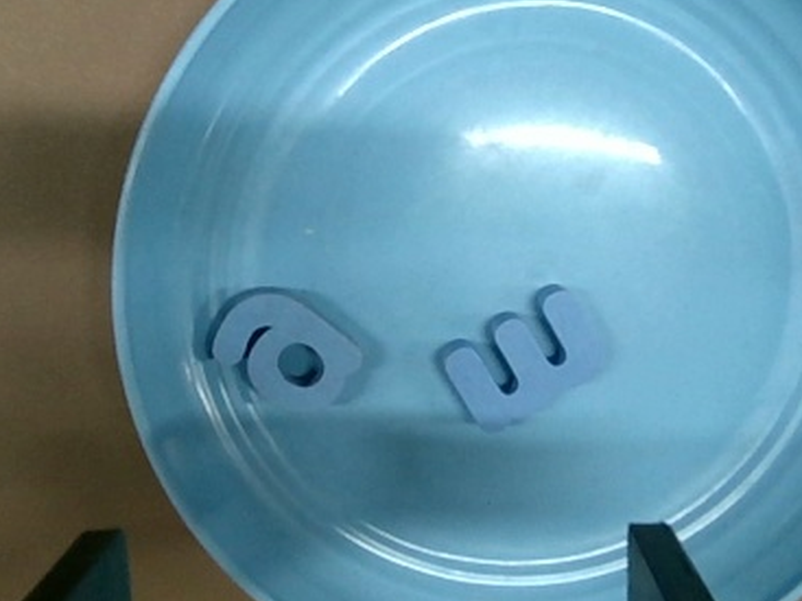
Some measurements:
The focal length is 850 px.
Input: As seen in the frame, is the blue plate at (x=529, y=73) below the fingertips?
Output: No.
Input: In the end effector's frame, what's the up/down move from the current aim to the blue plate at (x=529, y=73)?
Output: 9.2 cm up.
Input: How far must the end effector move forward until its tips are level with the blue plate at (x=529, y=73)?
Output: About 5.3 cm.
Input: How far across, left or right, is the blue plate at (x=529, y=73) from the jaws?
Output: 3.4 cm to the right.
